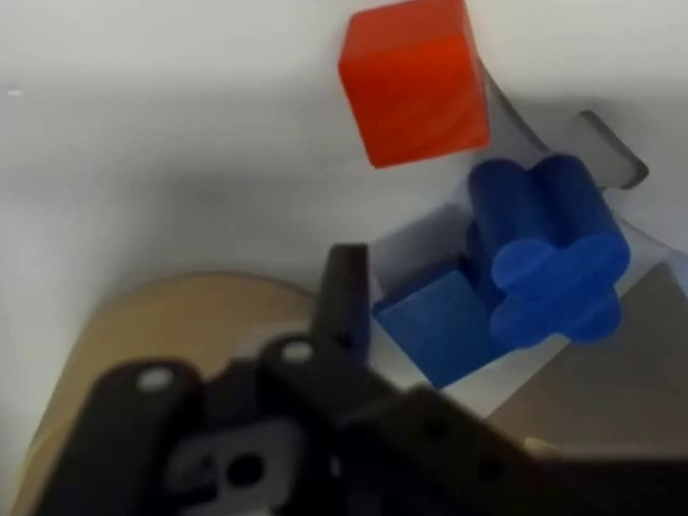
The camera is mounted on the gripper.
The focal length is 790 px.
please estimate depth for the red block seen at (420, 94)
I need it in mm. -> ~177 millimeters.
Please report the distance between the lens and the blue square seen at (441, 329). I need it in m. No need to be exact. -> ~0.23 meters.
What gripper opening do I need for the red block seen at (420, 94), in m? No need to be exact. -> ~0.03 meters.
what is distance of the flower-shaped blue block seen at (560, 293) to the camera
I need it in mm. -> ~194 millimeters.
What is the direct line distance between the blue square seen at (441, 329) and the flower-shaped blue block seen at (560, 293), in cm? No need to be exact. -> ~5 centimeters.
